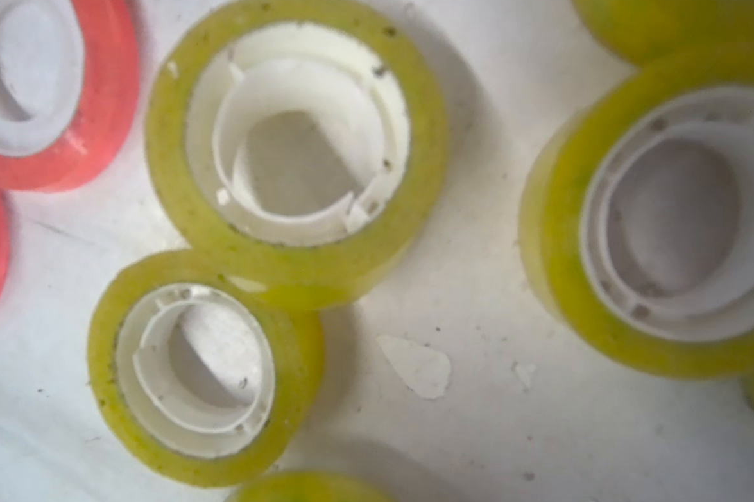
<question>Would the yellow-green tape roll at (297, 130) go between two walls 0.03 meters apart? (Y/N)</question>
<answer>N.</answer>
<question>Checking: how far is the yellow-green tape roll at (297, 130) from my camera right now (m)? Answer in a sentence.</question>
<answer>The yellow-green tape roll at (297, 130) lies at roughly 0.094 meters from the camera.</answer>
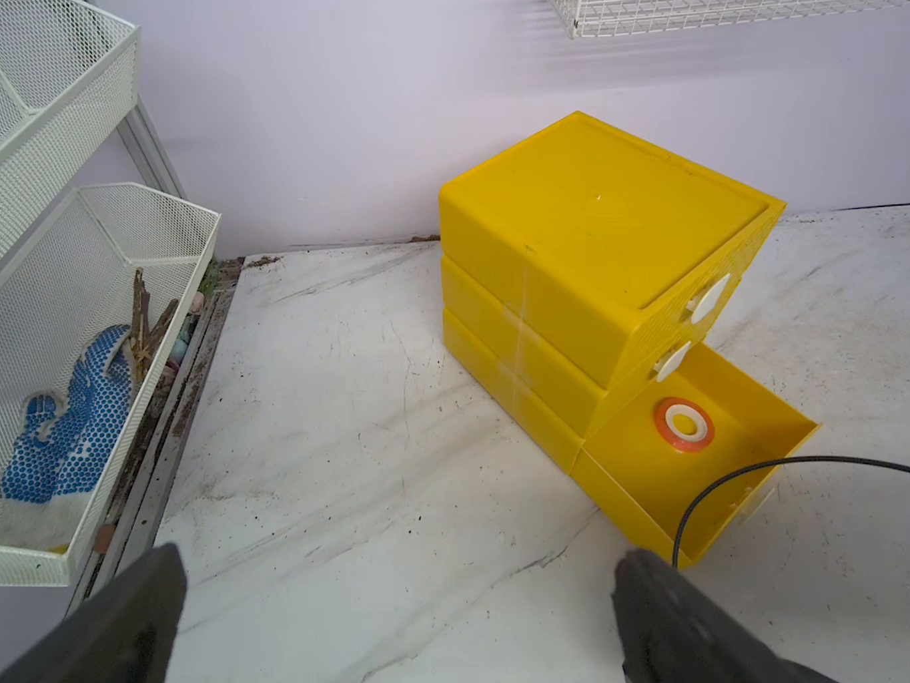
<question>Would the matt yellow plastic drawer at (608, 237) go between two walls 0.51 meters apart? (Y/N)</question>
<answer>Y.</answer>
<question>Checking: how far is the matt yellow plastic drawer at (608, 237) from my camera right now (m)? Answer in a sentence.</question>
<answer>The matt yellow plastic drawer at (608, 237) lies at roughly 0.344 meters from the camera.</answer>
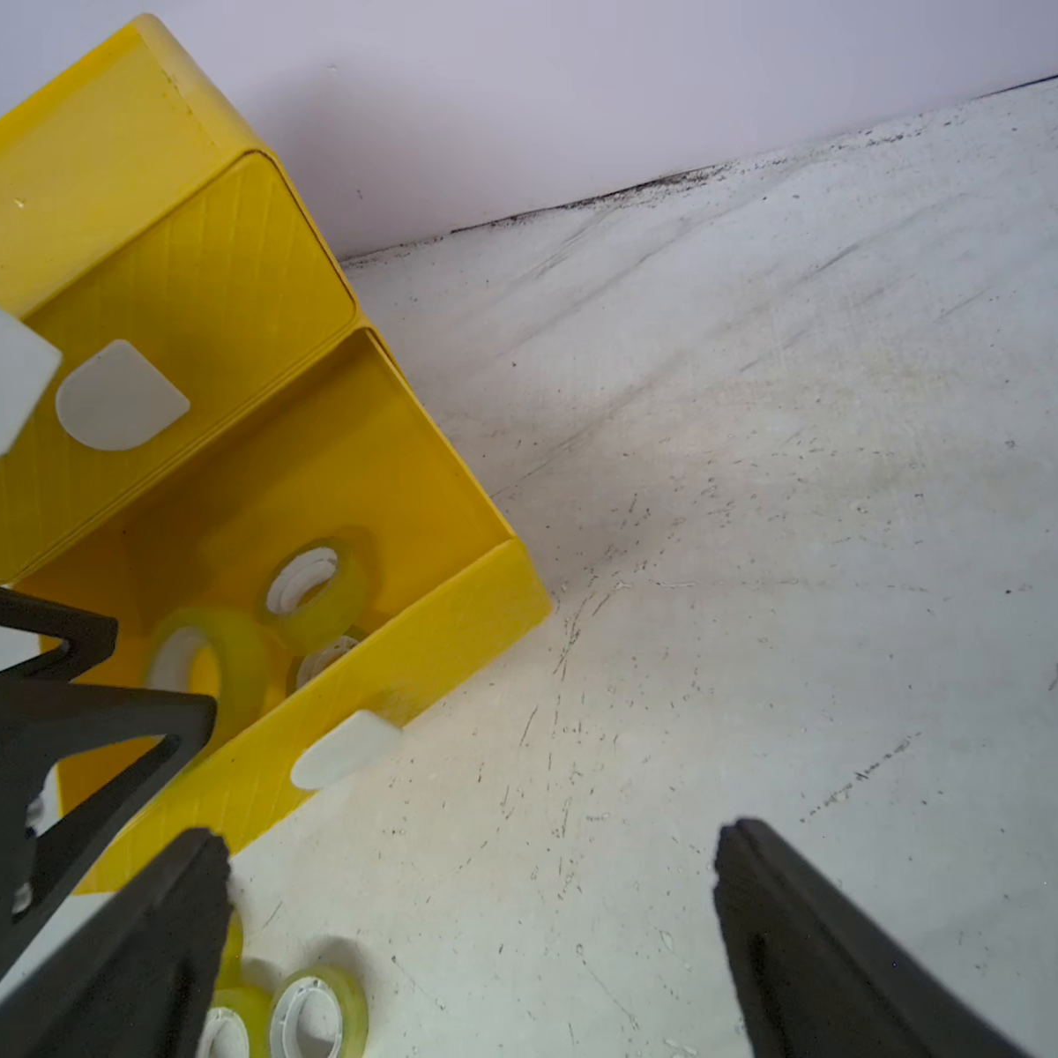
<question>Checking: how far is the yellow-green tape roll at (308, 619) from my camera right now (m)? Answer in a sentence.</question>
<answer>The yellow-green tape roll at (308, 619) lies at roughly 0.245 meters from the camera.</answer>
